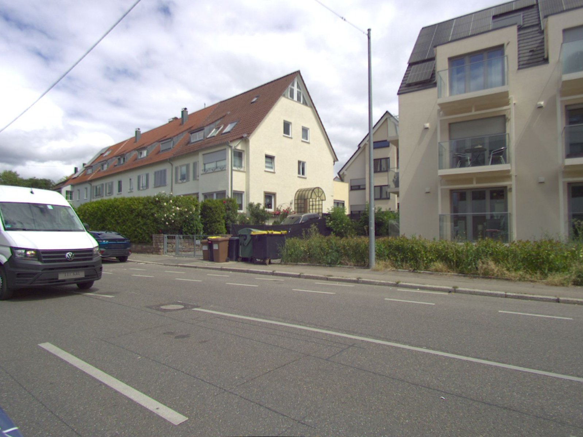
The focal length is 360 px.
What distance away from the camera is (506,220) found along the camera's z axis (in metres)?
14.8

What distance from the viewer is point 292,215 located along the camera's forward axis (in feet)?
81.5

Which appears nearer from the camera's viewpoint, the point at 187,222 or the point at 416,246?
the point at 416,246

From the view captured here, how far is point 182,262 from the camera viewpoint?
54.3 ft

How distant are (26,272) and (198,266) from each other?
24.8ft

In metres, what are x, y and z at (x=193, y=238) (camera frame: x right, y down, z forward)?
(-5.71, 1.12, 20.83)

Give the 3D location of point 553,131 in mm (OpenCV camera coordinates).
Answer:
(9505, -3071, 13864)

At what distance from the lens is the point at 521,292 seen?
8.71 metres

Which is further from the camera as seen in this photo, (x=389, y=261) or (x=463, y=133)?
(x=463, y=133)

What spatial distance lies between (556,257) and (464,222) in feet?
19.4

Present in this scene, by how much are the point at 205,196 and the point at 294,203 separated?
7120 millimetres

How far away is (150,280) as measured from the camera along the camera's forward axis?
35.1 feet

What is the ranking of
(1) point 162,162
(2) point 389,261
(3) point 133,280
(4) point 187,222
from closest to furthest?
(3) point 133,280, (2) point 389,261, (4) point 187,222, (1) point 162,162

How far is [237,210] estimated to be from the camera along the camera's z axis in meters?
24.2

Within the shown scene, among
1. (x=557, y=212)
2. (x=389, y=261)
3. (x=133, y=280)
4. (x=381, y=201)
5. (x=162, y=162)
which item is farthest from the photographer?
(x=381, y=201)

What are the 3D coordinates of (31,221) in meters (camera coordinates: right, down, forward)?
(-6.99, 0.08, 9.33)

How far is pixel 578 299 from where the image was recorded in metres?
8.04

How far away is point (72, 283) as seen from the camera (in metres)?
8.83

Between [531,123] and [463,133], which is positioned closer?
[531,123]

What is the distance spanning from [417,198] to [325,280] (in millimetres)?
7226

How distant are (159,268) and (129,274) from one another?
7.17 ft

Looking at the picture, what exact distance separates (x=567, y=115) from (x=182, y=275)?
14.8 m

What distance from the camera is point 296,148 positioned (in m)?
29.9
